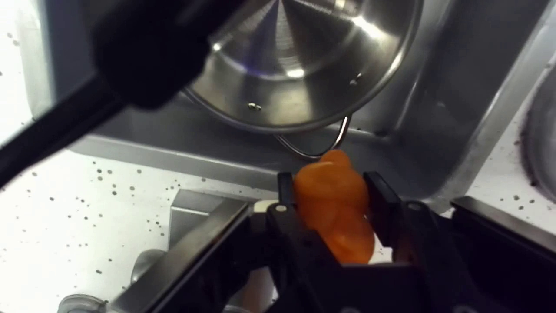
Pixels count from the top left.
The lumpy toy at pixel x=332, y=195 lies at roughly 15.2 cm from the camera.
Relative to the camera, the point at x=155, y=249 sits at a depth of 22.7 cm.
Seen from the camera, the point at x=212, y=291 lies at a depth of 9.5 cm.
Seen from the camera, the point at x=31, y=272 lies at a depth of 25.1 cm.
